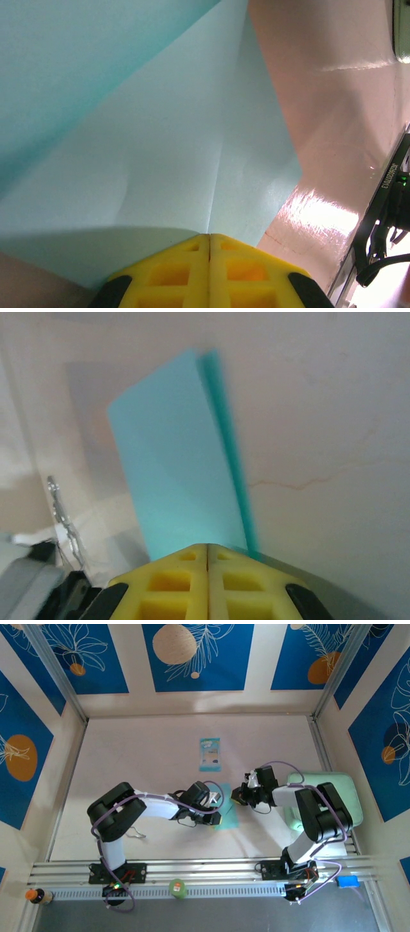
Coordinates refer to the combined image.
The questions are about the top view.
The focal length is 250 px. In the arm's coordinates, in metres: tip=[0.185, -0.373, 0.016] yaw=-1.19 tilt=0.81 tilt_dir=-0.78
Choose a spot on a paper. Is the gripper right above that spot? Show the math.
Paper: at (160, 128)
Where the gripper would land: (204, 244)
Offset right in the picture: about -0.018 m
Offset up in the picture: about 0.045 m
Picture right, in the arm's axes = (cos(yaw), sin(yaw)) = (cos(-1.19), sin(-1.19)) = (0.372, -0.928)
Picture up, in the arm's axes = (-sin(yaw), cos(yaw)) = (0.928, 0.372)
Move = offset right * picture right + offset up * picture up = -0.018 * (0.372, -0.928) + 0.045 * (0.928, 0.372) = (0.035, 0.033) m
Goal = tip + move = (0.185, -0.373) + (0.035, 0.033) = (0.220, -0.340) m
Distance to move = sqrt(0.035^2 + 0.033^2) = 0.048 m
Lined up (within 0.02 m)? 0.048 >= 0.02, so no
